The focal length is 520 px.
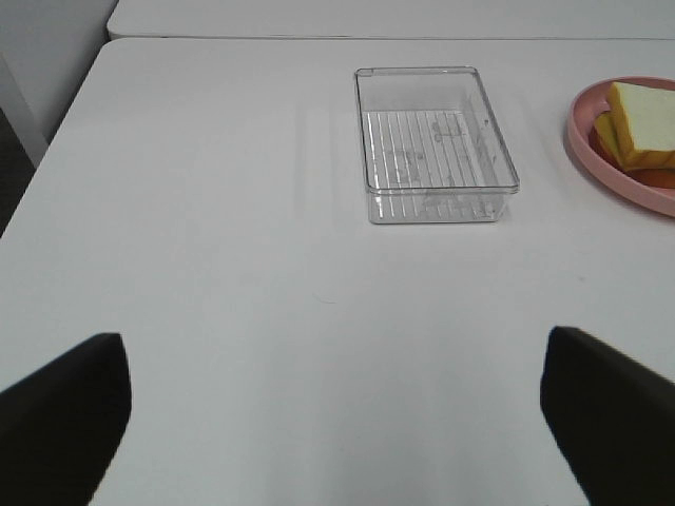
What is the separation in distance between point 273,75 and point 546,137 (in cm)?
32.3

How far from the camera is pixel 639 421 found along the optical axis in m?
0.088

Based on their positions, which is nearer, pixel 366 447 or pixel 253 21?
pixel 366 447

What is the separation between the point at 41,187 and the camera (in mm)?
501

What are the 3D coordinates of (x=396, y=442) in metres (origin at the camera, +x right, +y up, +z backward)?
(0.040, -0.141, -0.347)

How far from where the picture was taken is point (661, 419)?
83mm

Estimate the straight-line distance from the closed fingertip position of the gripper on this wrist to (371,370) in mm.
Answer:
271

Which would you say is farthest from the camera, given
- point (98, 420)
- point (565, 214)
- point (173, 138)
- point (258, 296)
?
point (173, 138)

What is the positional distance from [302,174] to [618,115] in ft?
1.067

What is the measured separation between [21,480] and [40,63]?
0.595 metres

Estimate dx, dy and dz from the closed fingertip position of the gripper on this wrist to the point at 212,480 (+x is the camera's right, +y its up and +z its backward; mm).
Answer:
(-77, -125, -208)

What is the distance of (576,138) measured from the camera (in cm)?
53.4

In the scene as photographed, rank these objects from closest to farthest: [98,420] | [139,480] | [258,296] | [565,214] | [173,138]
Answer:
1. [98,420]
2. [139,480]
3. [258,296]
4. [565,214]
5. [173,138]

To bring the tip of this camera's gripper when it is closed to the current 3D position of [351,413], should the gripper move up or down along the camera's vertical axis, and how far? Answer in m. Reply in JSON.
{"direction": "down", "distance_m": 0.095}

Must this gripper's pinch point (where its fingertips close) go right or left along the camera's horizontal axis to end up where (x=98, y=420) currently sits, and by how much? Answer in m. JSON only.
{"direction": "left", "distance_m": 0.048}

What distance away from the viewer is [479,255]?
0.456 metres

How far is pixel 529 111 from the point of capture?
0.596 m

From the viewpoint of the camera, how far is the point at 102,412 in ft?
0.352

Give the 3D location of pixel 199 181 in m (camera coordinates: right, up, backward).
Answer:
(-0.133, 0.047, -0.511)

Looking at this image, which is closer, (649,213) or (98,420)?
(98,420)

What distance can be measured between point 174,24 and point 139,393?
1.725ft

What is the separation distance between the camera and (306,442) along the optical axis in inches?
13.61

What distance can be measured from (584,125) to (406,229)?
0.811 ft

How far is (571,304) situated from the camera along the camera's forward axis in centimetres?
42.4

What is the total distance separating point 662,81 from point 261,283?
500mm

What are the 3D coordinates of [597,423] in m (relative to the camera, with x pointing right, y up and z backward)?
(0.050, -0.037, -0.100)

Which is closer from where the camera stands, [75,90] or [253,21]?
[75,90]
